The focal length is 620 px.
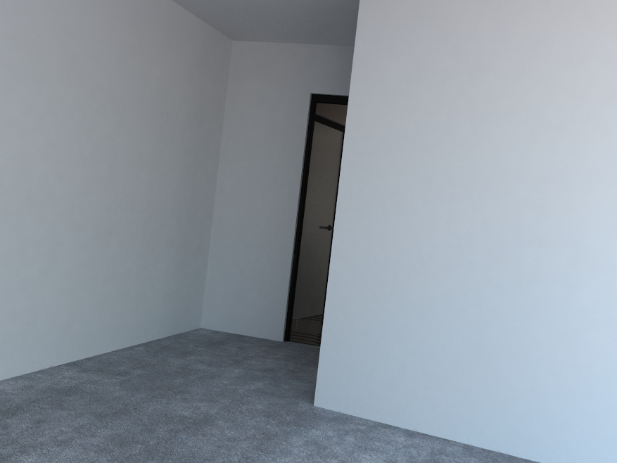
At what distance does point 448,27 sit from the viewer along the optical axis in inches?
128

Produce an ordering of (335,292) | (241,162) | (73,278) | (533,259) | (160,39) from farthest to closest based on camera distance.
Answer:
(241,162), (160,39), (73,278), (335,292), (533,259)

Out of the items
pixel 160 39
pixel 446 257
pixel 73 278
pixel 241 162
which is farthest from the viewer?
pixel 241 162

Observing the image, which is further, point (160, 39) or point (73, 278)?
point (160, 39)

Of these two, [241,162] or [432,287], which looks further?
[241,162]

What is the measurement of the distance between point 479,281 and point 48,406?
2234 millimetres

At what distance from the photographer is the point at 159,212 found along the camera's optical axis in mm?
4761

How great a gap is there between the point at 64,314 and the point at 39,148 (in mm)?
1021

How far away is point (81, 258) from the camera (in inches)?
160

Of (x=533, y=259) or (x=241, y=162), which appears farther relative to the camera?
(x=241, y=162)

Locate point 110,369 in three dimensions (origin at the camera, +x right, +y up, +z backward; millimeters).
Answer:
(-1206, -847, -3995)

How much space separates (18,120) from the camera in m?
3.49

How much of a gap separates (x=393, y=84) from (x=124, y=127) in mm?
1903

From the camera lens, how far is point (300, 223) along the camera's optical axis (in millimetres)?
5249

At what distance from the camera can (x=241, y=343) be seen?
16.5 ft

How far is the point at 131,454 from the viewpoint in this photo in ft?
8.89

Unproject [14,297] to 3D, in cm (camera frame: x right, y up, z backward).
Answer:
(-159, -36, -361)

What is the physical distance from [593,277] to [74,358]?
315cm

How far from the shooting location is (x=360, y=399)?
3.43m

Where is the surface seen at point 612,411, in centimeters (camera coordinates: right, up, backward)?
(143, -85, -278)

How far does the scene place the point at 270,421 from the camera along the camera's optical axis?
3245 millimetres

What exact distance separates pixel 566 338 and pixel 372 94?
5.46 feet

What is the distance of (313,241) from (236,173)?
1431mm
